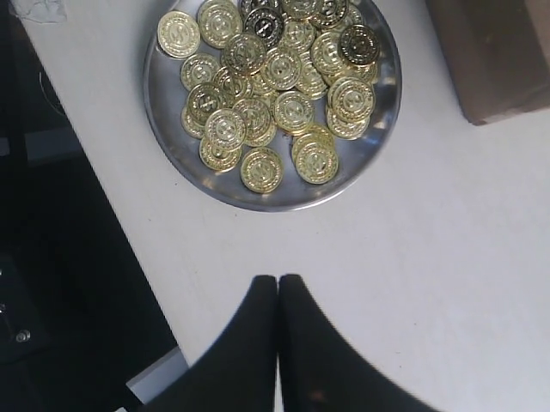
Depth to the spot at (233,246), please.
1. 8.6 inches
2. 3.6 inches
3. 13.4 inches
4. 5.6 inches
3
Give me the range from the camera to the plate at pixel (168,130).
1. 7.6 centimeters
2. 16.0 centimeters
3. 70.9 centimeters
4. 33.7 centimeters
4
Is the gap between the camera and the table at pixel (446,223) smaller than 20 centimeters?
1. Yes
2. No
2
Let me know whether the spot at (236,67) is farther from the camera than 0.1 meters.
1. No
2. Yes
2
